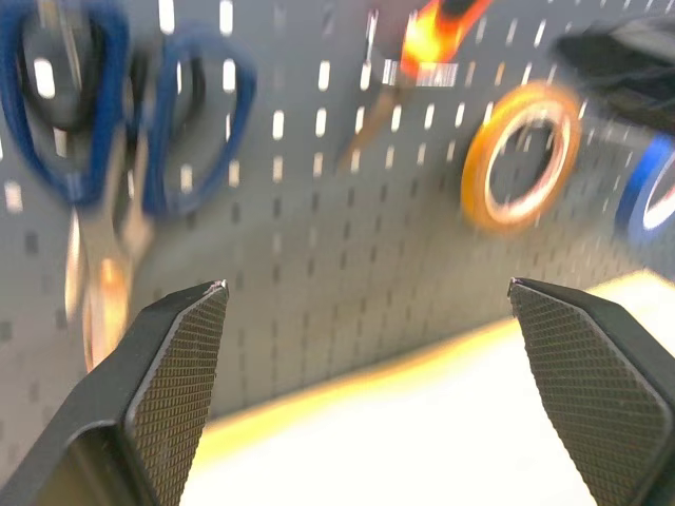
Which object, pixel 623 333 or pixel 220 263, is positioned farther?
pixel 220 263

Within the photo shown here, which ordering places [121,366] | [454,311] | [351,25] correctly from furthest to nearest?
[454,311]
[351,25]
[121,366]

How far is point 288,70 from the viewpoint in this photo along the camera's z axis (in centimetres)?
17.5

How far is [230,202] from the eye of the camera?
0.192 meters

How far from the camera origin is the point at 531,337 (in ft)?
0.318

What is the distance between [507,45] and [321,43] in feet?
0.353

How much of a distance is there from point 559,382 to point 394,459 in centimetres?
22.1

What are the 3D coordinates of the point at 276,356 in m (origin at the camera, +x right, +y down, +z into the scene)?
(-0.038, 0.065, 0.265)

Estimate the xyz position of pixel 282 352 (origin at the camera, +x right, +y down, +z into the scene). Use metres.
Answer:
(-0.035, 0.062, 0.266)

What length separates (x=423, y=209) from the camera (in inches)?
9.85

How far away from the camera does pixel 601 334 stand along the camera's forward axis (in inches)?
2.80

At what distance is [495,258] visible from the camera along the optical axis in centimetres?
31.0

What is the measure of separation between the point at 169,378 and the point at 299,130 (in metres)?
0.145

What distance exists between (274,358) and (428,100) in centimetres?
17.8

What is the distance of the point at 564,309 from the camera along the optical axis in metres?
0.082

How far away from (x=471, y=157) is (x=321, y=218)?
9.7 centimetres

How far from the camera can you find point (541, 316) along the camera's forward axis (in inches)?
3.61

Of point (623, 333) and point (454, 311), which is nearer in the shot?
point (623, 333)

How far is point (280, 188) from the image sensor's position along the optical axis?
0.201m

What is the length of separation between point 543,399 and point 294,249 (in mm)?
154

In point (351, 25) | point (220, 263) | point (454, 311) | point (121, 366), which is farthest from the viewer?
point (454, 311)

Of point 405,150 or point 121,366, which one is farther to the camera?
point 405,150

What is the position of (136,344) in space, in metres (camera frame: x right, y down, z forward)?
(-0.033, 0.015, 0.069)
